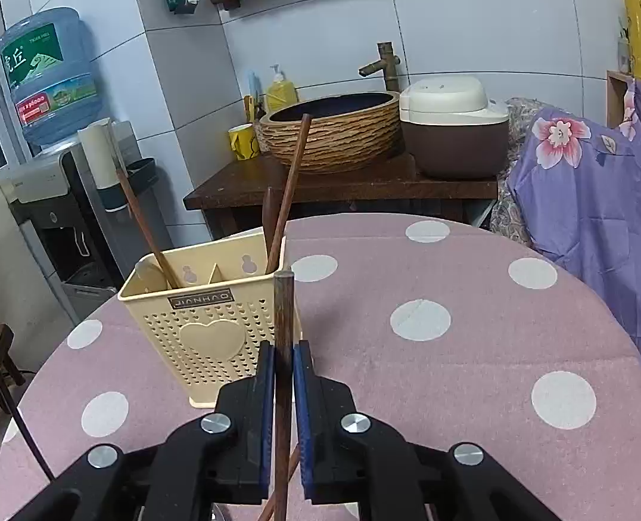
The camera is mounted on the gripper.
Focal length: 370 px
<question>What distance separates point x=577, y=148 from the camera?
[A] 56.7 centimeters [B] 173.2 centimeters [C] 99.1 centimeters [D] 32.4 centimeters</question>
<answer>A</answer>
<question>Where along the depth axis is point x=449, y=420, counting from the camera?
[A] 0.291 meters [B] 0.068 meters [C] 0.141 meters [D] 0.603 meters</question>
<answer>A</answer>
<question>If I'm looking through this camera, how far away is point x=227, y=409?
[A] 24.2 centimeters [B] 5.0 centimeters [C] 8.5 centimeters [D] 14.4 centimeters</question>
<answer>C</answer>
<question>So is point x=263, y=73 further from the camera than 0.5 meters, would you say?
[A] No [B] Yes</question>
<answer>B</answer>
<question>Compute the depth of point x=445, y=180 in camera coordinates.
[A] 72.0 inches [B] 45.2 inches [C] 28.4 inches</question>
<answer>C</answer>
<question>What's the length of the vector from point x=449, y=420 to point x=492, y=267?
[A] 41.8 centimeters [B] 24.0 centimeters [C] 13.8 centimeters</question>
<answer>B</answer>
